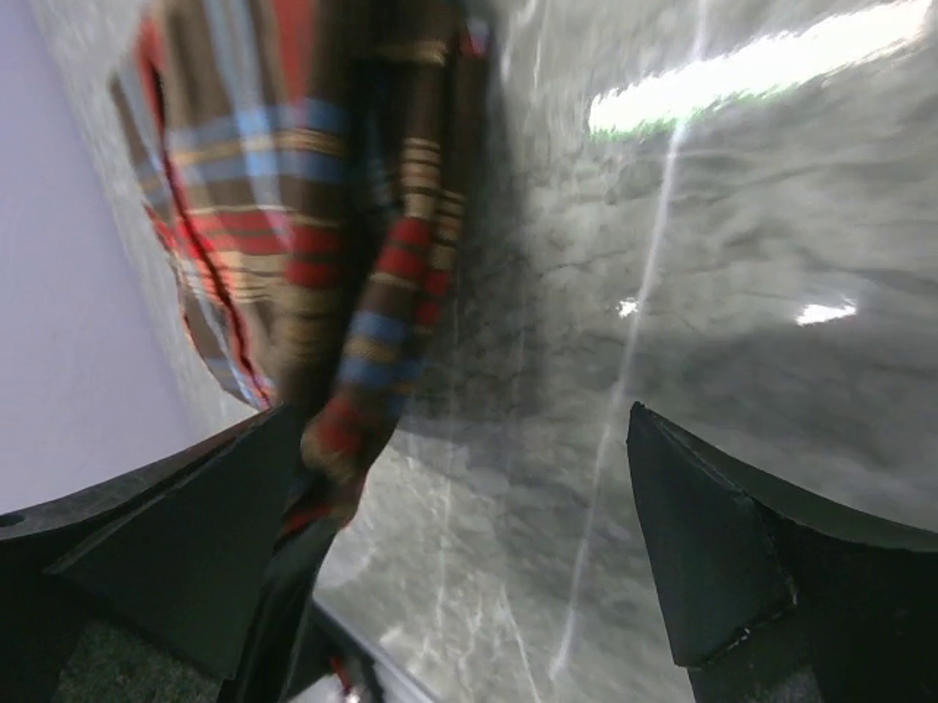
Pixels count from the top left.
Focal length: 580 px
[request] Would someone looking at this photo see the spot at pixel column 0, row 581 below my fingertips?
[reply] Yes
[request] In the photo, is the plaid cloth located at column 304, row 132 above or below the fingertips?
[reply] Above
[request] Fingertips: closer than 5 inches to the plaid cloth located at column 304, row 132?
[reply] Yes
